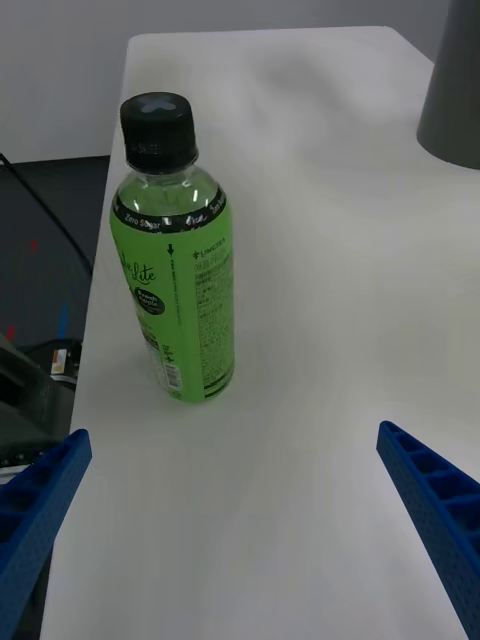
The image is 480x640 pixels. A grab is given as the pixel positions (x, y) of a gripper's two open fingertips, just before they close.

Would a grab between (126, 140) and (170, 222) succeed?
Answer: Yes

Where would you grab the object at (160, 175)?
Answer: [[104, 187], [223, 178]]

